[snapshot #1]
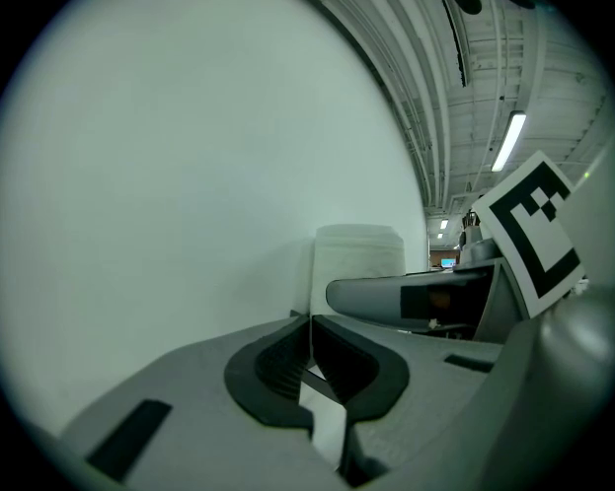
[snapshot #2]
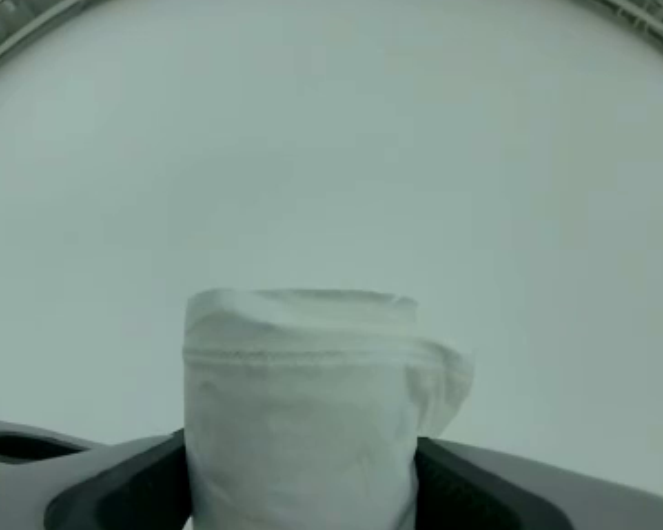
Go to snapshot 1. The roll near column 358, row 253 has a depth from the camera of 13 centimeters.
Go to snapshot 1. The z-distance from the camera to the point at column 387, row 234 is 13 centimeters.
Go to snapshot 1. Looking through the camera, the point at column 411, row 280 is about 8 centimeters away.
